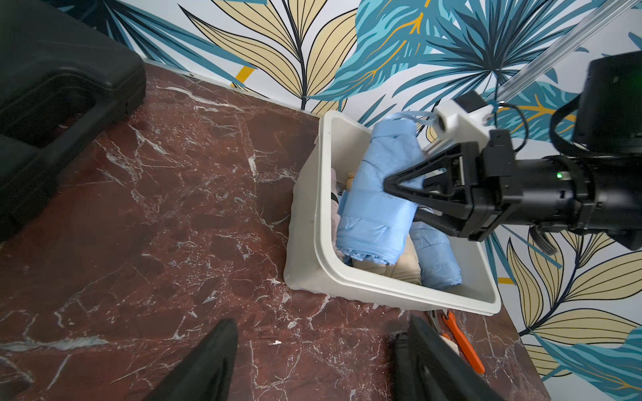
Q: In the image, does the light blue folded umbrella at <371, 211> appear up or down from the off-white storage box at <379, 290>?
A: Up
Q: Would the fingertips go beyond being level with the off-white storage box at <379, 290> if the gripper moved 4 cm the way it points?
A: No
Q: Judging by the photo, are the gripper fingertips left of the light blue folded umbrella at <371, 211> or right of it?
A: Left
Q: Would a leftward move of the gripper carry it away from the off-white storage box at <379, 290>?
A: Yes
